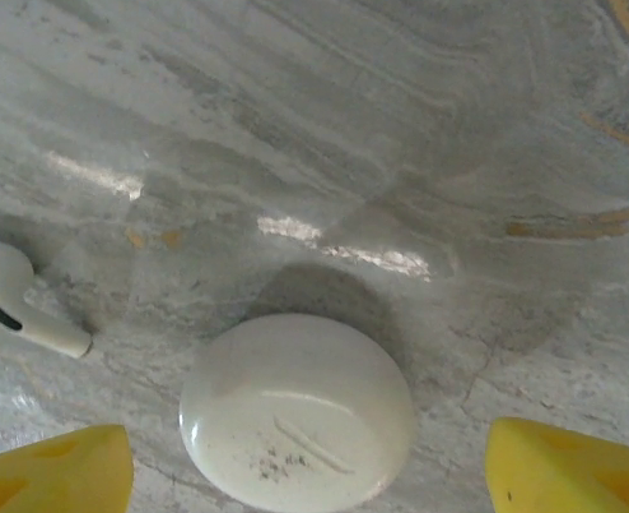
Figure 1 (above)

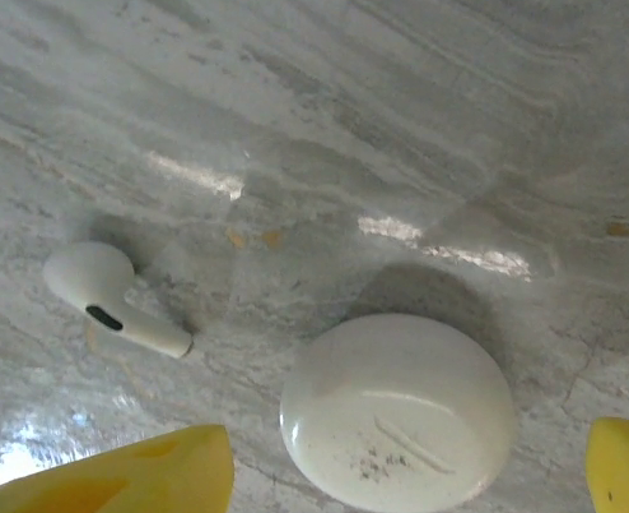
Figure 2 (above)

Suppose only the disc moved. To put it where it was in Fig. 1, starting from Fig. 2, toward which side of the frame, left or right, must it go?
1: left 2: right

1: left

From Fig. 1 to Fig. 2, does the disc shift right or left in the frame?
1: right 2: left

1: right

